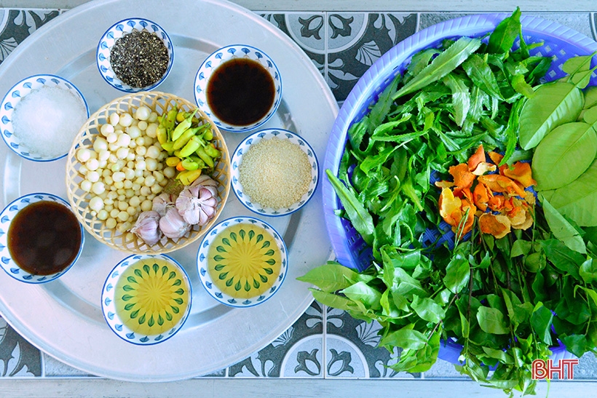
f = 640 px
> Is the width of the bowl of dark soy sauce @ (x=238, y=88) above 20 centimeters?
no
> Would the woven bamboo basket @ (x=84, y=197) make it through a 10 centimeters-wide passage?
no
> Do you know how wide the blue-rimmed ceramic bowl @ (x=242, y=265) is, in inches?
It's about 3.9 inches across.
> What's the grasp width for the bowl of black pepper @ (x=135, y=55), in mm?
Around 86 millimeters across.
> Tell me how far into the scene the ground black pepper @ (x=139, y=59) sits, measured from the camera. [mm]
About 717 millimeters.
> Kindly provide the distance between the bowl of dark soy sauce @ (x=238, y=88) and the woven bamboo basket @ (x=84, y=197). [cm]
About 20.8 centimeters apart.
